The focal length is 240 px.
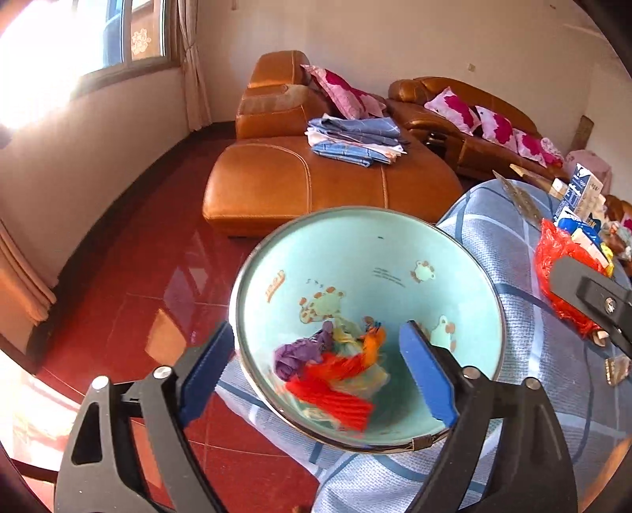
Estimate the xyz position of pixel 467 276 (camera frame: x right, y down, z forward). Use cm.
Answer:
(14.4, 1.6, 20.0)

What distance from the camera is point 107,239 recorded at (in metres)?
1.027

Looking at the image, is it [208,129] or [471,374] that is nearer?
[471,374]

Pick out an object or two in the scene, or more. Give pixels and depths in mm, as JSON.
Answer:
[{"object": "purple wrapper", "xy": [296, 353], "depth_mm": 242}, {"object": "red floor", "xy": [138, 276], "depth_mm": 880}, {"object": "orange-red wrapper", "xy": [339, 366], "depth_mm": 247}, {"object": "pale green basin", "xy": [466, 276], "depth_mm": 201}]

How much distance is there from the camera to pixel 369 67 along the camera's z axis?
71.42 inches

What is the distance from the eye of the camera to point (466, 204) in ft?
0.889

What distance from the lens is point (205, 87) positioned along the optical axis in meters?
1.842

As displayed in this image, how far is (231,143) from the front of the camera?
1984 mm

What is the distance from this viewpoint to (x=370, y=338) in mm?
314

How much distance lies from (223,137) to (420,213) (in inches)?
85.33

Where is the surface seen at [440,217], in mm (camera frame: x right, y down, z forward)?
(421, -143, 744)

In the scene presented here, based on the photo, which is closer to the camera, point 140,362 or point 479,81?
point 140,362

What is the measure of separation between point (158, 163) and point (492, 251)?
209.8 cm

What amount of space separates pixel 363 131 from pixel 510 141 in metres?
1.897

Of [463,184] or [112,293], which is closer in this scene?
[112,293]

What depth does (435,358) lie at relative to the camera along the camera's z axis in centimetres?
7.7

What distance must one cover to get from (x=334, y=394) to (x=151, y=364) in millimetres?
728

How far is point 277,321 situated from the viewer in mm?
245
